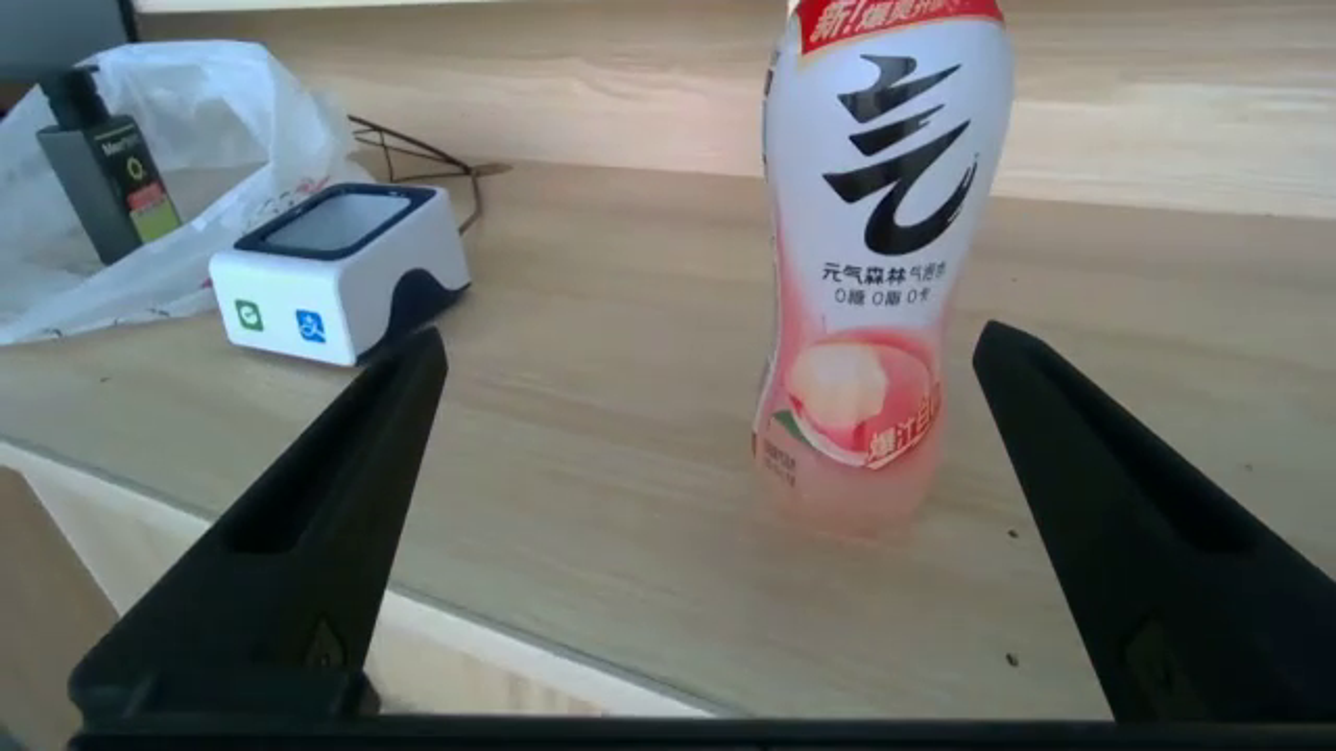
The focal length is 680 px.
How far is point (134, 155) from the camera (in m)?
0.519
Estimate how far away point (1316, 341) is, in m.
0.331
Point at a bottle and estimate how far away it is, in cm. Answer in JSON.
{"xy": [94, 147], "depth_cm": 49.1}
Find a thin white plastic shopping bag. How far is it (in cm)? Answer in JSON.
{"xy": [247, 136], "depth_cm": 60.1}
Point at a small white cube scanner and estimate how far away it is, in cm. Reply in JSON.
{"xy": [349, 270], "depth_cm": 34.5}
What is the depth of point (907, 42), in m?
0.150
